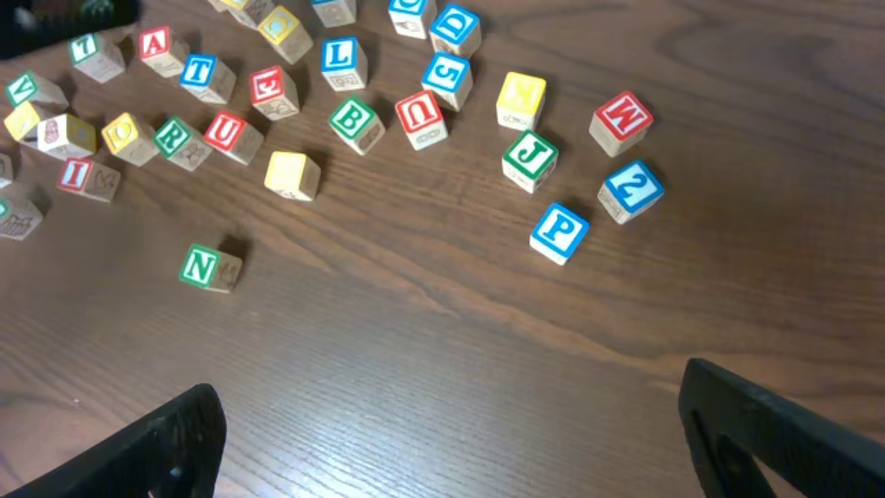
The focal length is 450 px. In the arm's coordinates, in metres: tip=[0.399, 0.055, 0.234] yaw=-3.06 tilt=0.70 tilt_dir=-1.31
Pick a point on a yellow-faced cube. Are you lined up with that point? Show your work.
Yellow-faced cube: pixel (293, 172)
Spot straight below the gripper: (490, 380)
Gap right in the image ≈ -0.148 m
Gap up in the image ≈ 0.157 m
Image right, in the arm's axes = (cos(yaw), sin(yaw)) = (cos(-3.06), sin(-3.06)) = (-0.997, -0.082)
Image up, in the arm's axes = (-sin(yaw), cos(yaw)) = (0.082, -0.997)
Move = gap right × image right + gap up × image up = -0.148 × (-0.997, -0.082) + 0.157 × (0.082, -0.997) = (0.160, -0.144) m
Goal = tip + move = (0.399, 0.055) + (0.160, -0.144) = (0.559, -0.089) m
Length of the move = √(0.160² + (-0.144)²) = 0.215 m
Lined up (within 0.02 m)? 0.215 ≥ 0.02, so no
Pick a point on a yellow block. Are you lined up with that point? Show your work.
Yellow block: pixel (520, 98)
Spot straight below the gripper: (490, 380)
Gap right in the image ≈ 0.030 m
Gap up in the image ≈ 0.202 m
Image right, in the arm's axes = (cos(yaw), sin(yaw)) = (cos(-3.06), sin(-3.06)) = (-0.997, -0.082)
Image up, in the arm's axes = (-sin(yaw), cos(yaw)) = (0.082, -0.997)
Move = gap right × image right + gap up × image up = 0.030 × (-0.997, -0.082) + 0.202 × (0.082, -0.997) = (-0.013, -0.204) m
Goal = tip + move = (0.399, 0.055) + (-0.013, -0.204) = (0.386, -0.149) m
Length of the move = √((-0.013)² + (-0.204)²) = 0.204 m
Lined up (within 0.02 m)? 0.204 ≥ 0.02, so no
